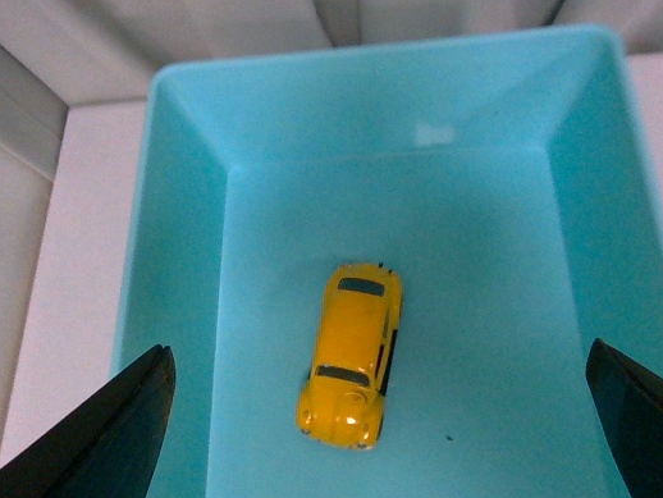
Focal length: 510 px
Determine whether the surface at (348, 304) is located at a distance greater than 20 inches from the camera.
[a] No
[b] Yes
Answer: a
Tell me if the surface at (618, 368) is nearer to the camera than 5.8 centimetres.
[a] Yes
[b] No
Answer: b
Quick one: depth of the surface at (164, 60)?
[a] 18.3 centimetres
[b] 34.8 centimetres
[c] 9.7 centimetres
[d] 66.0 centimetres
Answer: b
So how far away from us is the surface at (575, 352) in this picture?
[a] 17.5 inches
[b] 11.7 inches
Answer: b
